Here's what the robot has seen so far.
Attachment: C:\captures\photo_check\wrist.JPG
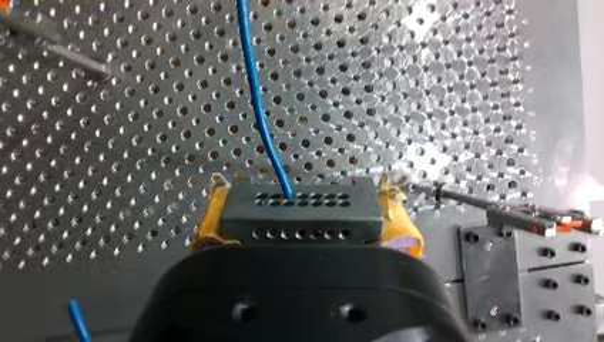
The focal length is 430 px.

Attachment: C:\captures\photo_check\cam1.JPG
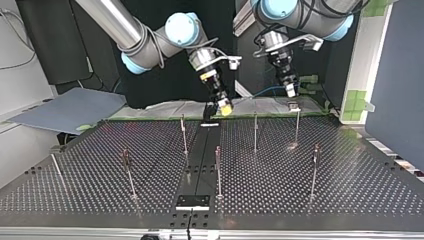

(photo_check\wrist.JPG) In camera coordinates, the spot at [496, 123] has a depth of 38 centimetres.
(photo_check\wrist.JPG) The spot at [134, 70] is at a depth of 36 centimetres.
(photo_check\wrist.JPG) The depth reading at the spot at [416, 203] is 38 centimetres.
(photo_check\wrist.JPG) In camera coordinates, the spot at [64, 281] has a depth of 37 centimetres.
